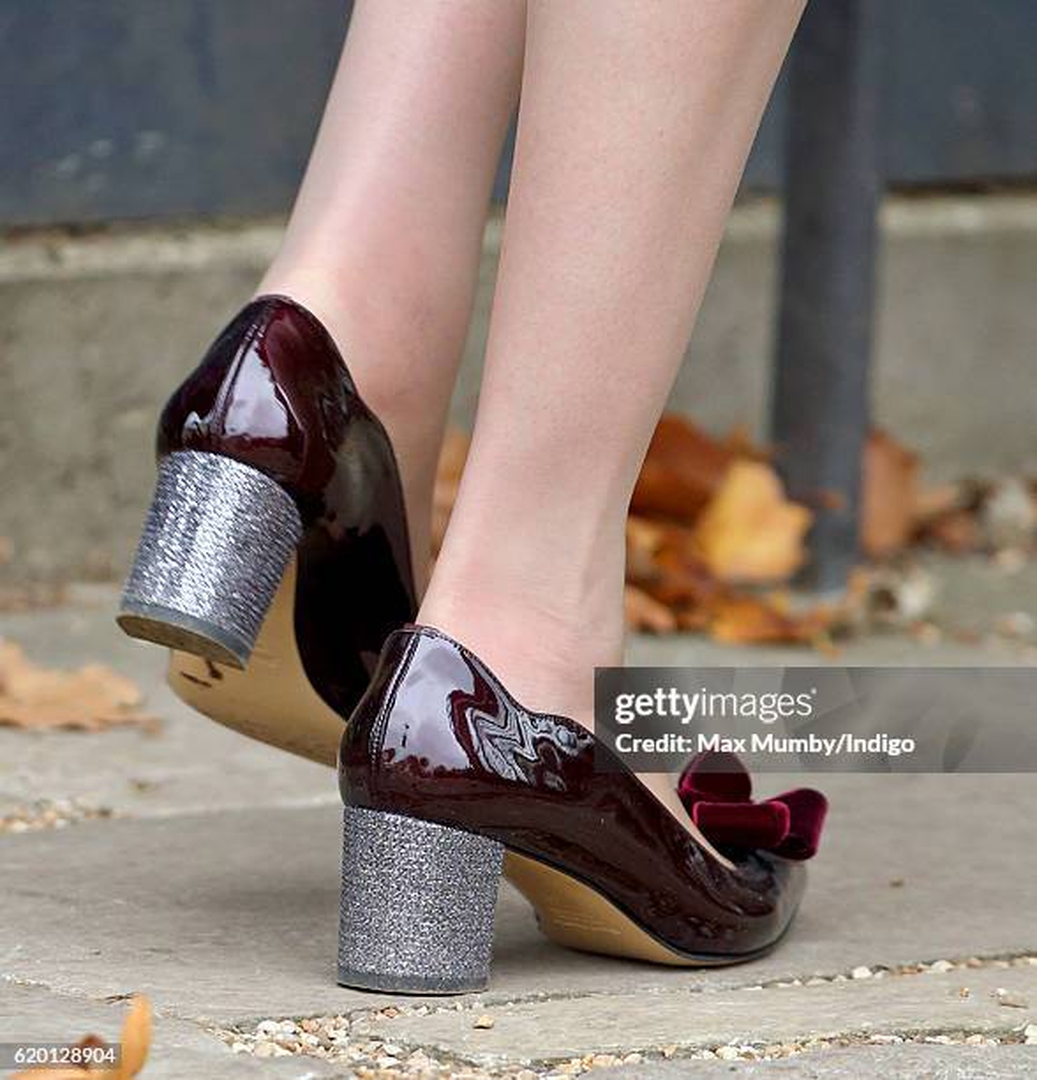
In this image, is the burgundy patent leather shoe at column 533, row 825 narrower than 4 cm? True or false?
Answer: false
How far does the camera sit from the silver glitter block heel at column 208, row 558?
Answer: approx. 101.6 cm
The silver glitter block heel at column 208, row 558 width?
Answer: approx. 4.8 cm
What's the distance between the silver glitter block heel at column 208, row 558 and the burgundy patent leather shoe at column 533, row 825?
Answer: approx. 13.7 cm
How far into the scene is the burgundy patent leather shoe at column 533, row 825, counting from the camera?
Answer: approx. 101.2 cm
